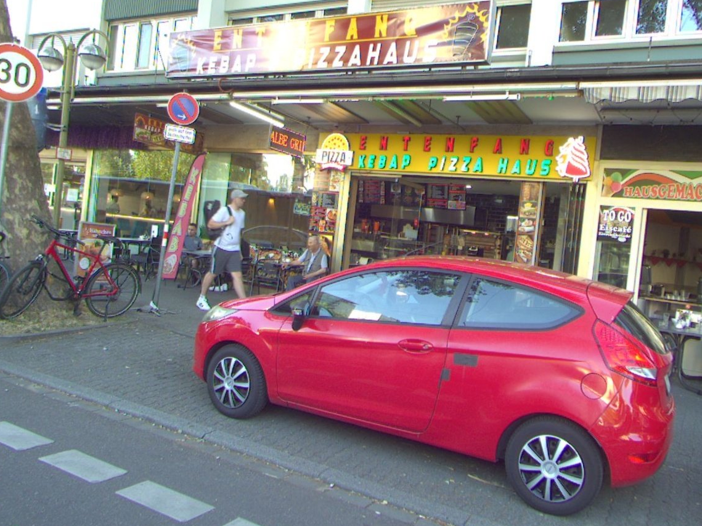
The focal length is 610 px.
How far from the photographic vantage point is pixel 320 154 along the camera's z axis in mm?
11441

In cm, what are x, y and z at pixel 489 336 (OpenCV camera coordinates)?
(91, 46, 399)

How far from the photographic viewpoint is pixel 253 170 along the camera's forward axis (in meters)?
13.8

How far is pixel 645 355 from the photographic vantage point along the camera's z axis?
12.2 feet

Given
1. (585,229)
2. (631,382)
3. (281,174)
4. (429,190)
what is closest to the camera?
(631,382)

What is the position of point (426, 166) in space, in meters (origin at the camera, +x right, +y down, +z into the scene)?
(1.30, -1.60, 10.42)

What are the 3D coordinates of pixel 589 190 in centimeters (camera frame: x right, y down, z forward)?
(359, -106, 906)

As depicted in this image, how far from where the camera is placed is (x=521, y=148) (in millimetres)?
9562

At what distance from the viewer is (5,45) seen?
643 centimetres

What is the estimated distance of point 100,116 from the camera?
45.2ft

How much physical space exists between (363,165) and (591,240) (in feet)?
13.6

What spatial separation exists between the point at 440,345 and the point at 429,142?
6820 mm

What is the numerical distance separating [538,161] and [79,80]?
9.16 metres

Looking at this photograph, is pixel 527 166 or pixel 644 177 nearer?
pixel 644 177

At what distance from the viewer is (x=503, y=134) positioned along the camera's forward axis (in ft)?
32.2

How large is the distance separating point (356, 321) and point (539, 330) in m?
1.30

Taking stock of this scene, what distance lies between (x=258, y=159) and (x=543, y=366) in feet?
36.6

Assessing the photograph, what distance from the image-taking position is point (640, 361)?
147 inches

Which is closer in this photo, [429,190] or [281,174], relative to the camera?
[281,174]

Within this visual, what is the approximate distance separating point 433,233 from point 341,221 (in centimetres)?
566

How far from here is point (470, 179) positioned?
10.2 meters

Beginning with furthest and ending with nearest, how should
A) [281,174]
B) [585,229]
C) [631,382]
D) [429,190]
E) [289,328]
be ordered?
[429,190] > [281,174] > [585,229] > [289,328] > [631,382]

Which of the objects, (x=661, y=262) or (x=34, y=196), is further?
(x=661, y=262)
